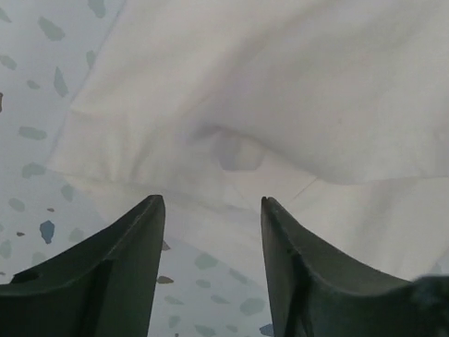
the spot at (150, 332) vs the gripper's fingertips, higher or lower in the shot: lower
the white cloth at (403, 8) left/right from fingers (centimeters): right by 10.3
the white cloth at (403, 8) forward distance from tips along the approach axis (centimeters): 10.5
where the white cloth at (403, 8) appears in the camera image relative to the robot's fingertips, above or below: above
